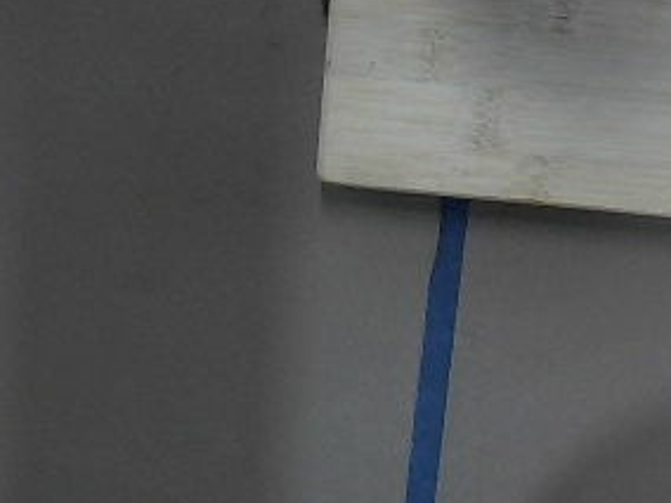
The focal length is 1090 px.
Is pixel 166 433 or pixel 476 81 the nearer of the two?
pixel 476 81

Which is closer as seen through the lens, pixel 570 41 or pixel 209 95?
pixel 570 41

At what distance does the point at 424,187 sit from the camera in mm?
336

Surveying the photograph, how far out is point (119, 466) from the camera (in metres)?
0.373

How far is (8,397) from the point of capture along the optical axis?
1.226ft

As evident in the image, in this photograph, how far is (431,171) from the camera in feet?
1.099

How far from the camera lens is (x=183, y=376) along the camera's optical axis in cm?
36.5

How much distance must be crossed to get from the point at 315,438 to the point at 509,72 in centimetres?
13.3

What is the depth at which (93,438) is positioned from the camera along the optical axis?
0.372 m

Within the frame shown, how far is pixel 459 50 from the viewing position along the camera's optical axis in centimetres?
32.7

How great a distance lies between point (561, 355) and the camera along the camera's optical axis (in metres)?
0.348

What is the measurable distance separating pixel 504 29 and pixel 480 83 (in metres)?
0.018

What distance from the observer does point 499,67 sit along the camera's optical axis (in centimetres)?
32.6

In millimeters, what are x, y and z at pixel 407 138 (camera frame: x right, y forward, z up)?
(22, 334, 35)

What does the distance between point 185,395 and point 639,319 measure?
14.7 centimetres

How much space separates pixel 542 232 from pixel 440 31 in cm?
7.1

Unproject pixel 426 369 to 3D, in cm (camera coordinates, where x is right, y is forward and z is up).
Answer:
(2.9, 35.4, -3.8)

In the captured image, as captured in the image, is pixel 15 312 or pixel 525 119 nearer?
pixel 525 119

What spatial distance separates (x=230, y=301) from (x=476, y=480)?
9.8 cm

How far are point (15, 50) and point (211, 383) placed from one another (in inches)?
4.80

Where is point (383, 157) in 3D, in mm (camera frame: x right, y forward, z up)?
(15, 336, 29)
